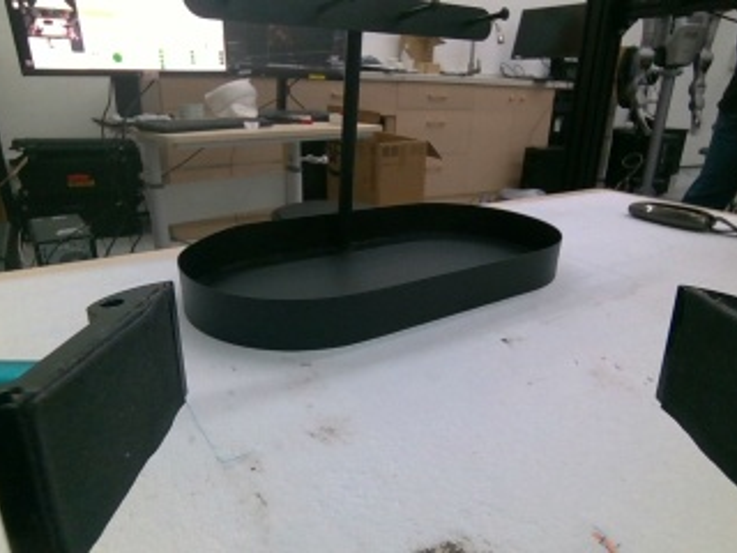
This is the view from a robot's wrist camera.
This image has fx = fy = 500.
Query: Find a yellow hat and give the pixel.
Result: No yellow hat visible
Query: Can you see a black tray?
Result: Yes
